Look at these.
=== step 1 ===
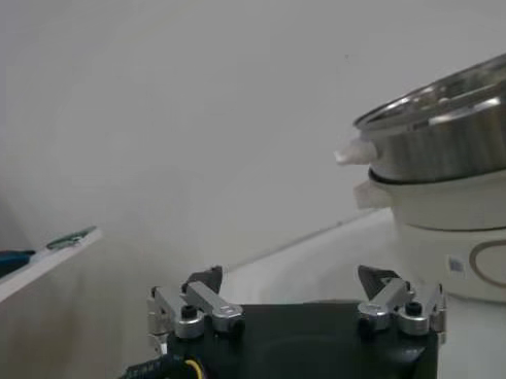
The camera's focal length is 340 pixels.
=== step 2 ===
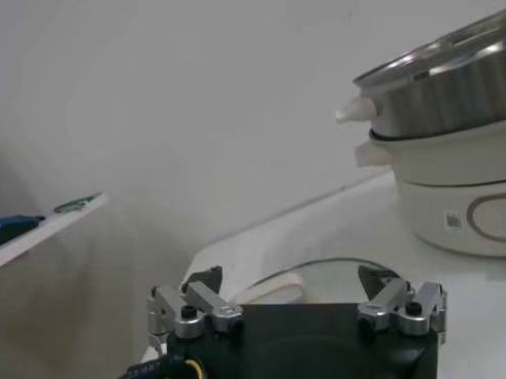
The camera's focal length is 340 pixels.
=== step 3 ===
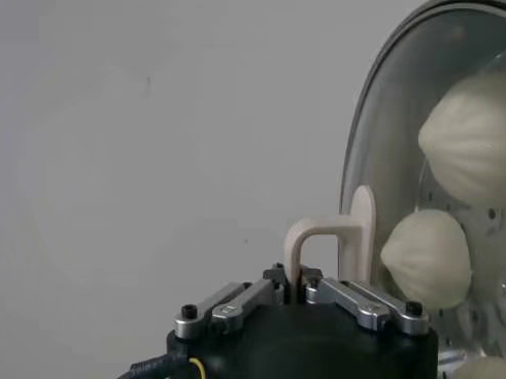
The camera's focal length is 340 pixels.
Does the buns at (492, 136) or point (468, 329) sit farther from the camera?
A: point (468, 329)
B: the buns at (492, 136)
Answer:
A
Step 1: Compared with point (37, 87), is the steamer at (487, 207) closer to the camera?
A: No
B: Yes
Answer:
B
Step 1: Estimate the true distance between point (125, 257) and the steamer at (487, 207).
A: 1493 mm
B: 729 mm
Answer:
B
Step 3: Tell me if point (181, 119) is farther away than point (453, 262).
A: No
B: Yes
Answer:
B
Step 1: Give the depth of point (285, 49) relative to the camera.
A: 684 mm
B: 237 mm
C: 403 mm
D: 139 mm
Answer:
A
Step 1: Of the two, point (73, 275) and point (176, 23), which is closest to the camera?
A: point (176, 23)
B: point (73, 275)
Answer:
A
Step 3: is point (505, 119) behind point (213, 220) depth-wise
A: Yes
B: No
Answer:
B
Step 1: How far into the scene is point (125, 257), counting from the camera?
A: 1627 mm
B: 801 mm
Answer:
B
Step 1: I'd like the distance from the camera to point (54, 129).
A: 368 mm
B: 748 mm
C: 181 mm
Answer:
B
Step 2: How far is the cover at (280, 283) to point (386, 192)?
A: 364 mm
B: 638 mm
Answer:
A
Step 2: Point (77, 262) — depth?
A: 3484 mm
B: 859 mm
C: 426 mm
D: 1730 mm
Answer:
B
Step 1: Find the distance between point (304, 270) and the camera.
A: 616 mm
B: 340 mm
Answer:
A
